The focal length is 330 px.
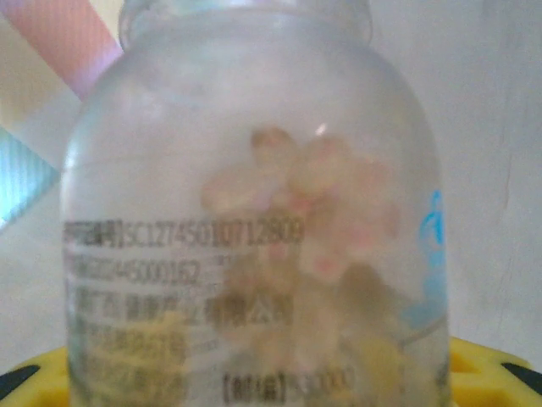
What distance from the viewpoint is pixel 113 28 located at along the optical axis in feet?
1.42

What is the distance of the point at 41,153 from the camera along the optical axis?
0.42 metres

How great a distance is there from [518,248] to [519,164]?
8.2 centimetres

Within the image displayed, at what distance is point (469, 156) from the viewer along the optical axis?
0.30m

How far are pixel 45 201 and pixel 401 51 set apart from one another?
1.607ft

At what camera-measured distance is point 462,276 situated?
0.819 feet

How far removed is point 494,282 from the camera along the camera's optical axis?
0.24 meters

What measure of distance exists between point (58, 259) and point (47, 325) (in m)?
0.07

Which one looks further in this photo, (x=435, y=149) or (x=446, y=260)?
(x=435, y=149)

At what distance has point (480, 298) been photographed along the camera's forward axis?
239mm

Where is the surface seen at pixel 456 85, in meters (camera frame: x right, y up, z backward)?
(0.203, 0.128, -0.353)

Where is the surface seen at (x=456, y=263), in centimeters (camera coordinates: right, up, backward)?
(14.8, -4.5, -25.6)

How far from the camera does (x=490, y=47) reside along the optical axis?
0.37m

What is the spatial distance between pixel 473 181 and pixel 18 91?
0.49 metres

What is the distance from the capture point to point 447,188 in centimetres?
29.1

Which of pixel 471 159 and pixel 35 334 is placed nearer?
pixel 471 159

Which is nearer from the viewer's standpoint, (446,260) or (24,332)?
(446,260)
